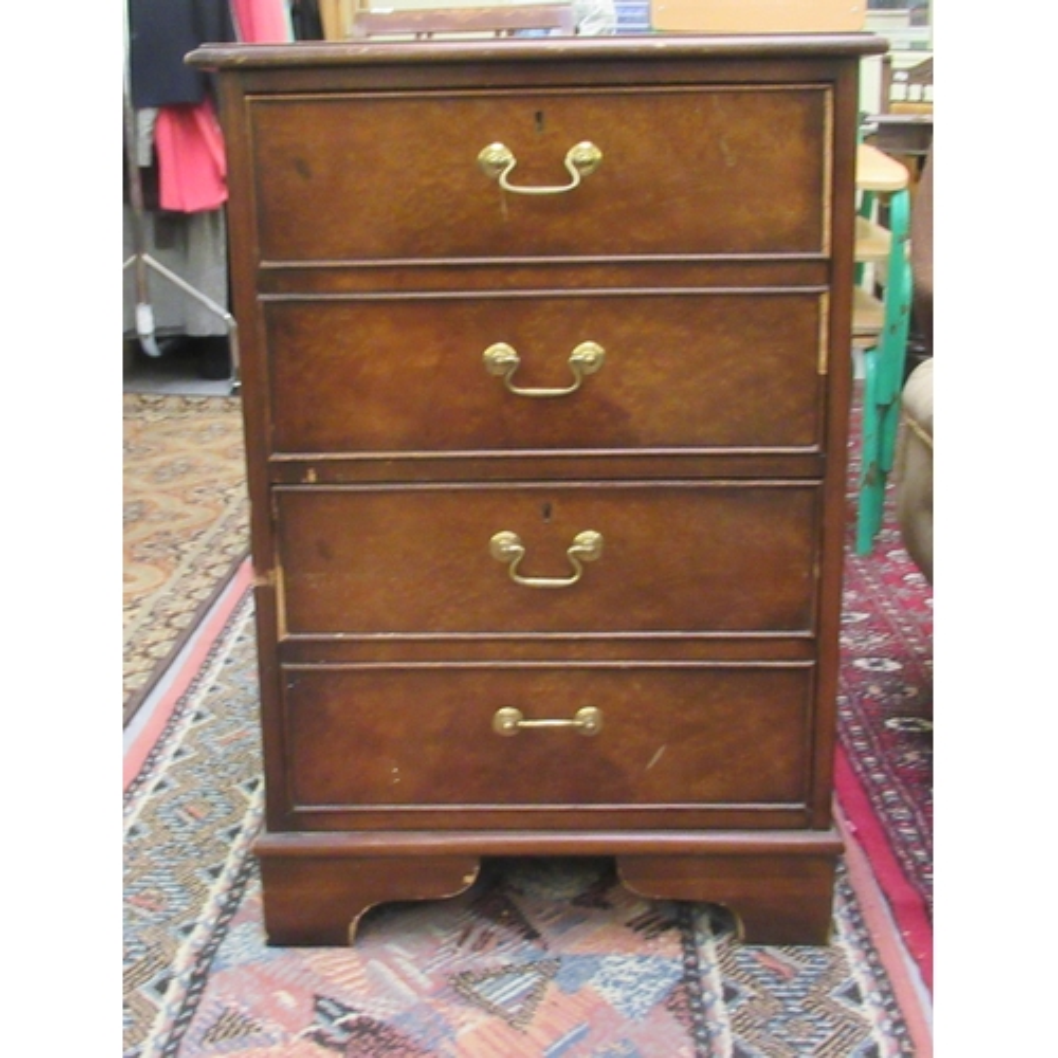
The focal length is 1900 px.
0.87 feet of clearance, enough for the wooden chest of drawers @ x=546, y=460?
No

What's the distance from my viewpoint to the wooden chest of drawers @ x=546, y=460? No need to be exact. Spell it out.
Five feet

